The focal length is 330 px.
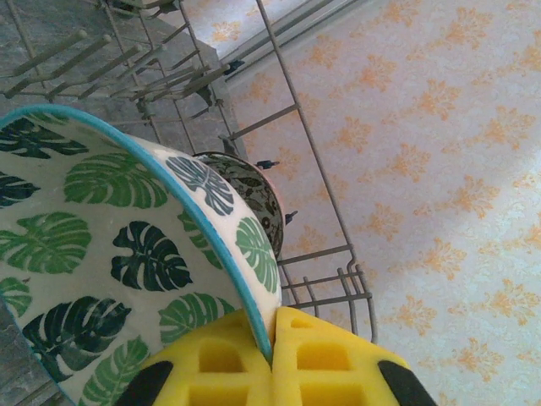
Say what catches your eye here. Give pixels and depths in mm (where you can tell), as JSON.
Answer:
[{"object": "leaf-patterned bowl", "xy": [110, 245], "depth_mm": 144}, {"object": "dark patterned bowl", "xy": [249, 190]}, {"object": "dish rack", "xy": [297, 106]}]

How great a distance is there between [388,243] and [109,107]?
0.407 meters

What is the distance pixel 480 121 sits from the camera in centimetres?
43.2

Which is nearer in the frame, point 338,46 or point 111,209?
point 111,209

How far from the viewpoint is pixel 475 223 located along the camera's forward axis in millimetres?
441

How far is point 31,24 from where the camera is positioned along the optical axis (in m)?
0.283

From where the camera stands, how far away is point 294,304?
0.500m

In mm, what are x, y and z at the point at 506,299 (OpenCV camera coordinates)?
(305, 130, 428)

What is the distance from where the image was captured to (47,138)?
0.099 metres

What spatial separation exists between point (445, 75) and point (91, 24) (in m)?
0.437

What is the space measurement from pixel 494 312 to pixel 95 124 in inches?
20.42

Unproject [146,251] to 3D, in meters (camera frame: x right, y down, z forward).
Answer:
(-0.056, 0.022, 0.144)

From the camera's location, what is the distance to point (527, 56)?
1.331ft

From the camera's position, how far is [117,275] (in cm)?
14.7

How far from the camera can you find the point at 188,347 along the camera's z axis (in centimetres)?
6.9

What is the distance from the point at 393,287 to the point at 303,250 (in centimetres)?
15.3

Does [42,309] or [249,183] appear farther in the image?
[249,183]

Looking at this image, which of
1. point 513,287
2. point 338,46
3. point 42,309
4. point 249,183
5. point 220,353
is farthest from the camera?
point 338,46
